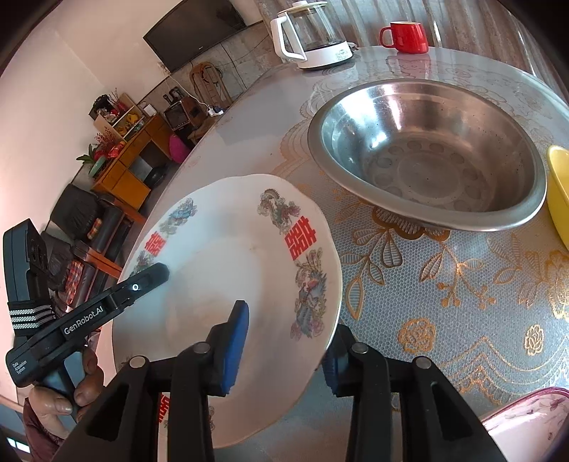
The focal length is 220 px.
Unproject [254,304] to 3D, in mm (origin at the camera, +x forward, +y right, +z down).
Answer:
(139, -16, 37)

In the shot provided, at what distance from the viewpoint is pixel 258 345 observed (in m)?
0.120

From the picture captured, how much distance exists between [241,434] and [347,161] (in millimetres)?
177

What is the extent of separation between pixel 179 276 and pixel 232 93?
2206 mm

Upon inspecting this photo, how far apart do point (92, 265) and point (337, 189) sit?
244.0cm

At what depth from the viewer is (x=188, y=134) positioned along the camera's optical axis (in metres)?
2.065

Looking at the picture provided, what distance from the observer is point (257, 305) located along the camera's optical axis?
137mm

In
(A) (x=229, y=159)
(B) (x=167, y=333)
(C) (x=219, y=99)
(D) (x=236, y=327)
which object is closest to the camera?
(D) (x=236, y=327)

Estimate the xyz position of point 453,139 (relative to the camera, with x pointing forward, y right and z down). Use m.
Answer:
(0.135, 0.160, -0.100)

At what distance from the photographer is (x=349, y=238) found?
145 mm

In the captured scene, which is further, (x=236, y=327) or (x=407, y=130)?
(x=407, y=130)

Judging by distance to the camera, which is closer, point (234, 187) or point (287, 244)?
point (287, 244)

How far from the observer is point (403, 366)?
6.7 centimetres

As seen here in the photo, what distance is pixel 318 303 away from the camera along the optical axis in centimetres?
9.7

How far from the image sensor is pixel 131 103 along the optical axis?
6.240ft

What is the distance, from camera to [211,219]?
0.176 m

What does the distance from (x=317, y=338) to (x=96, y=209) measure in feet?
9.045

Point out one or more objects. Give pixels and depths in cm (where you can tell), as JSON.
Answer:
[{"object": "pink patterned dish", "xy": [530, 423]}, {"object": "plate", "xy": [228, 270], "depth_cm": 16.2}, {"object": "white electric kettle", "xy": [313, 39]}, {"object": "yellow bowl", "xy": [558, 192]}, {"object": "steel bowl", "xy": [427, 156], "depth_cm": 14.7}, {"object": "red mug", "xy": [407, 36]}]
